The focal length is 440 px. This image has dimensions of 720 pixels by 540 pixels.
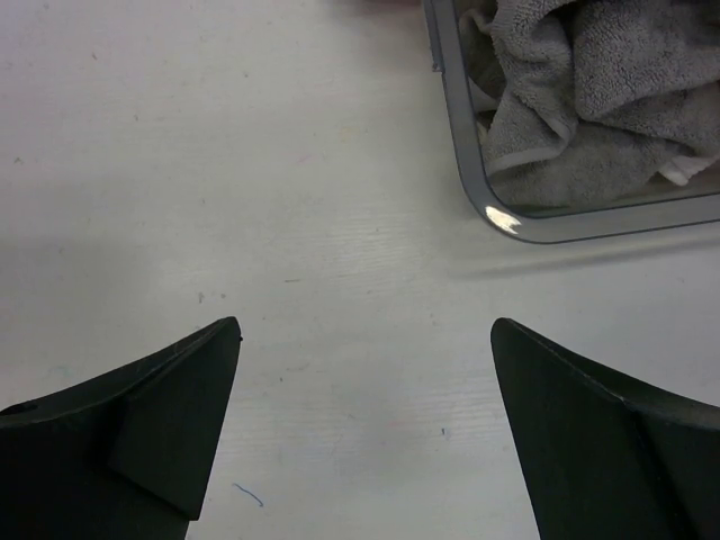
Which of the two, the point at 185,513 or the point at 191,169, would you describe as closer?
the point at 185,513

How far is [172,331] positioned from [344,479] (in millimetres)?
151

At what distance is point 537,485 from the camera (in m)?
0.112

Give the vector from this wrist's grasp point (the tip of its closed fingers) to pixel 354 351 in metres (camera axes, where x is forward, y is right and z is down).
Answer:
(0.146, -0.008, 0.032)

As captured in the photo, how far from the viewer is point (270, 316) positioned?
295 mm

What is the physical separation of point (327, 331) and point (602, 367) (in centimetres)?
21.2

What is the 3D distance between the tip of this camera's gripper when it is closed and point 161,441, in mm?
72

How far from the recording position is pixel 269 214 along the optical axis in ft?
0.981

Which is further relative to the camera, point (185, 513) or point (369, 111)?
point (369, 111)

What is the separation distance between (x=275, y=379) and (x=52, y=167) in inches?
8.31

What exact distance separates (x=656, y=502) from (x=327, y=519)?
26.5cm

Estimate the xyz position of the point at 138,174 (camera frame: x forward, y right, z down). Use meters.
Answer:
(0.300, -0.157, -0.070)

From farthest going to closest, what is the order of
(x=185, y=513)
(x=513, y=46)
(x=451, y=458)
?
1. (x=451, y=458)
2. (x=513, y=46)
3. (x=185, y=513)

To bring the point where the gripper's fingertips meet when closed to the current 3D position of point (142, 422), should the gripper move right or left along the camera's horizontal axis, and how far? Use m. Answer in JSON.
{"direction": "left", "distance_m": 0.044}

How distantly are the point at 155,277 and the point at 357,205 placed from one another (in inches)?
5.66

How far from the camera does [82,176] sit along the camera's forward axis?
0.983ft

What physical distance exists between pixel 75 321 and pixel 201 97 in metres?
0.174

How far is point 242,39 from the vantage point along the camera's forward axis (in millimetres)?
306

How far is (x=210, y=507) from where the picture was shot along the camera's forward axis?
0.289 metres

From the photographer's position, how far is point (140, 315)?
29.5 centimetres

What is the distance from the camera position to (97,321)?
11.58 inches

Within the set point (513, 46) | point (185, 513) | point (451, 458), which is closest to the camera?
point (185, 513)

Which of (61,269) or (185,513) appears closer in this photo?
(185,513)

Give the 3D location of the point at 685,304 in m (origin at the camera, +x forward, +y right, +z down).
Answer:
(0.300, 0.217, 0.019)

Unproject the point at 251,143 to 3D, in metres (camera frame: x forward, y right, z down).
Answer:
(0.302, -0.080, -0.091)

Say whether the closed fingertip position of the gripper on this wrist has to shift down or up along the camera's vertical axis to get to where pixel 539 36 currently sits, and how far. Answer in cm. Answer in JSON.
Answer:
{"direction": "up", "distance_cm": 12.6}

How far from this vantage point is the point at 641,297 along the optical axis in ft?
0.982
